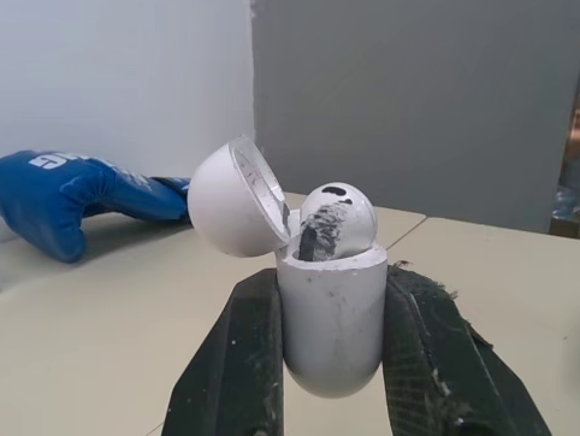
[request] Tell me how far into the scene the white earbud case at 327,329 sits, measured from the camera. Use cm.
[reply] ~8.0 cm
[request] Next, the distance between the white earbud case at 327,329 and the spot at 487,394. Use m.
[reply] ~0.028 m
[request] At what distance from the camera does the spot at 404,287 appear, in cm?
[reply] ~8.0 cm
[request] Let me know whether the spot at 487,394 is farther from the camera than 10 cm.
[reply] no
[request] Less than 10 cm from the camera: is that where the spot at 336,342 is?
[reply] yes
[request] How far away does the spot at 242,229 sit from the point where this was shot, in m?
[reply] ~0.081 m
